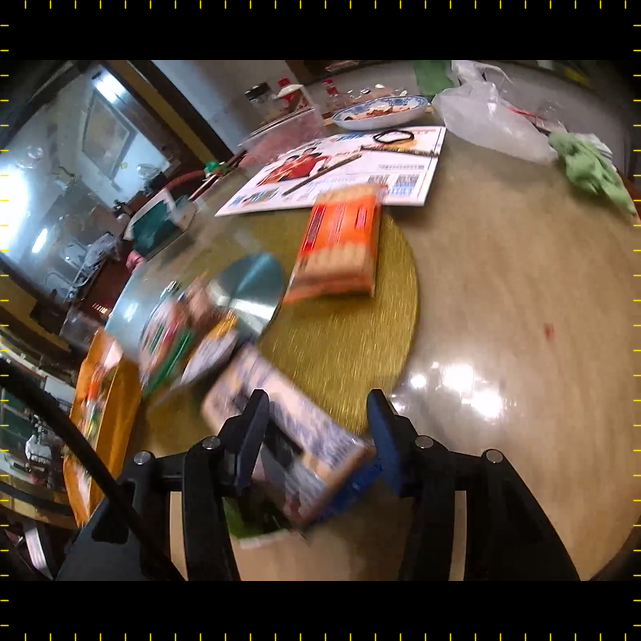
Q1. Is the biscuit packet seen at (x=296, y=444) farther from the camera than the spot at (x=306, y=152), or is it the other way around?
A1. The spot at (x=306, y=152)

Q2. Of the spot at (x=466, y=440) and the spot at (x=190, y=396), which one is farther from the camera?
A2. The spot at (x=190, y=396)

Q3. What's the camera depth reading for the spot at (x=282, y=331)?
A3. 0.181 m

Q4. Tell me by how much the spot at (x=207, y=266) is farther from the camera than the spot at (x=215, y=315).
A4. 0.089 m

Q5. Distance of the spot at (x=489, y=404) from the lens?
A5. 0.114 m

